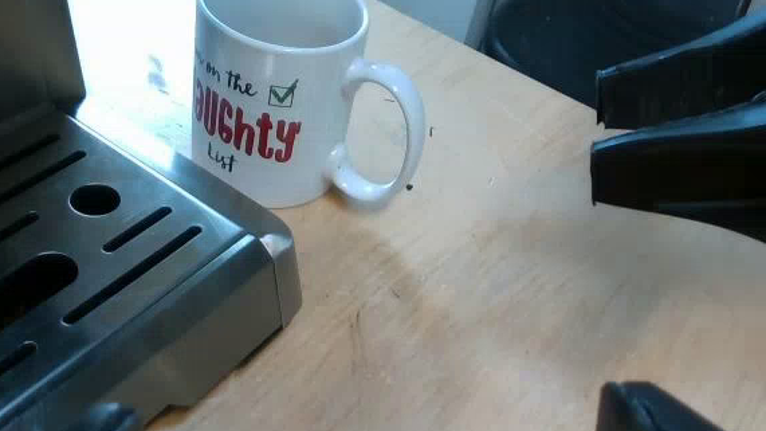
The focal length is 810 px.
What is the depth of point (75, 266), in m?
0.296
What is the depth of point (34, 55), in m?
0.334
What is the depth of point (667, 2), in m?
1.036
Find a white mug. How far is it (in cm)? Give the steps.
Location: (281, 67)
Edge pixels: (195, 85), (413, 85)
Size in the image = 413 − 195 = 218 px
True size ≈ 10.4 cm
Depth = focal length × true size ÷ size in the image = 810 × 10.4 ÷ 218 = 38.6 cm
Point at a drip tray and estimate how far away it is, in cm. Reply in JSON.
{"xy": [78, 278], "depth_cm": 29.0}
